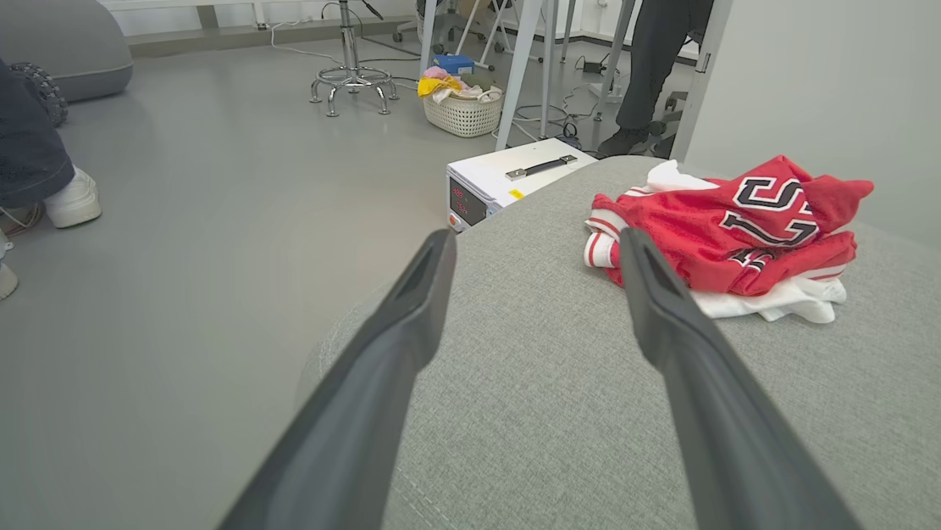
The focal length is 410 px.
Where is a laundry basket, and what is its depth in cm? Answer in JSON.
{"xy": [465, 116], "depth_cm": 140.0}
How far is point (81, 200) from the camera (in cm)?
94.5
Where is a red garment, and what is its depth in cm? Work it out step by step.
Position in the image: (740, 233)
Edge pixels: (726, 181), (751, 295)
Span in the image = √((751 − 726)² + (295 − 181)²) = 117 px
Real span ≈ 8.1 cm
Distance from the camera = focal length × real span / span in the image = 410 × 8.1 / 117 = 28.4 cm
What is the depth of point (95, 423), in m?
0.578
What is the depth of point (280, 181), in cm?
119.7
